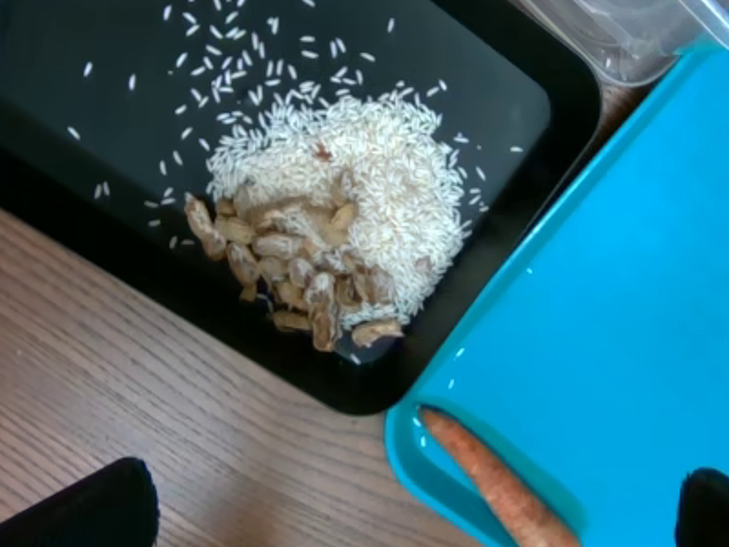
- the carrot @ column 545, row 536 L/R of the jaws: right
- Gripper-view vertical move to the carrot: down
- tool tip to the carrot along axis: 146 mm
